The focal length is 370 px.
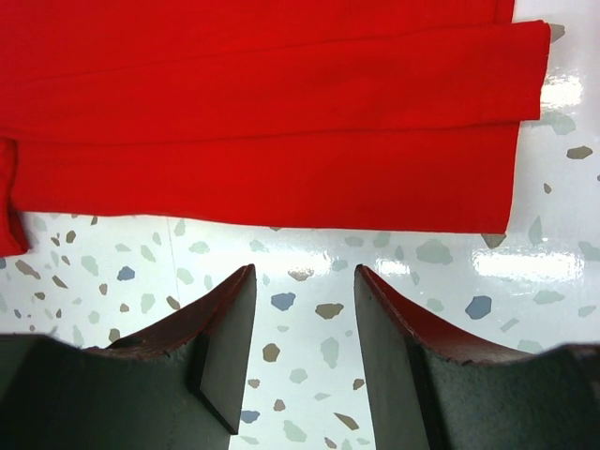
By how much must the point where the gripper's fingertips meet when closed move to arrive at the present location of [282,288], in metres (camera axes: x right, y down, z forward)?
(-0.015, 0.021, 0.098)

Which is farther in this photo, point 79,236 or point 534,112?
point 79,236

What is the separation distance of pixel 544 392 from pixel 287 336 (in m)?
0.23

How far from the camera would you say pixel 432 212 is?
0.20m

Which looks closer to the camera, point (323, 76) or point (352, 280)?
point (323, 76)

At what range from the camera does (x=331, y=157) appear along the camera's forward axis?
0.22 m

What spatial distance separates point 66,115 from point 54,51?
0.151 feet

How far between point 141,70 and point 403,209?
19.5 cm

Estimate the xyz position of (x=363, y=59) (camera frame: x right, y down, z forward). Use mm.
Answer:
(30, -93, 198)

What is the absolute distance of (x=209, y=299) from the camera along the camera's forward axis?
0.348ft

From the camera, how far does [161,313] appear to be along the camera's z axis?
28.7cm

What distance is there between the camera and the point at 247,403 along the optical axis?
0.908 ft

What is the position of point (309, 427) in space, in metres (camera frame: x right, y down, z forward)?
(0.002, 0.141, 0.262)

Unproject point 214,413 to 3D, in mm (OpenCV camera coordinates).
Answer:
(-22, 42, 85)

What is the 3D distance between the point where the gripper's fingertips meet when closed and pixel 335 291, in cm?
9.1

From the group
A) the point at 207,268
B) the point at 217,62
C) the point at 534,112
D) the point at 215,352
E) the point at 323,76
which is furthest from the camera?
the point at 207,268

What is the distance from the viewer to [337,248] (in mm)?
230

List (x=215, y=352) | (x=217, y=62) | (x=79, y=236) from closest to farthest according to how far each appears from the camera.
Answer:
1. (x=215, y=352)
2. (x=217, y=62)
3. (x=79, y=236)

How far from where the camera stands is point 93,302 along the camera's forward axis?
310mm

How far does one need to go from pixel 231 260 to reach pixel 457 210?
150mm

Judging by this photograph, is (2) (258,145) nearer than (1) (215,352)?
No

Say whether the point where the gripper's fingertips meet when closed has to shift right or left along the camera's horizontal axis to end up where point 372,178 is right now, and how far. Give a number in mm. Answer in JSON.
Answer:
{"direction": "right", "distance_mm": 38}

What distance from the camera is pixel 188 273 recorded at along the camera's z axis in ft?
0.89

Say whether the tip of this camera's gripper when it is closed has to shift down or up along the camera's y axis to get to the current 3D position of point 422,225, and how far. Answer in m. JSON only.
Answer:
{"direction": "up", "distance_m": 0.021}

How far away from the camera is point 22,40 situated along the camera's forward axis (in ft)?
0.90

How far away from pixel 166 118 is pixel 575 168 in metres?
0.24

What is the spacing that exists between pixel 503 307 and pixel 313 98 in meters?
0.16
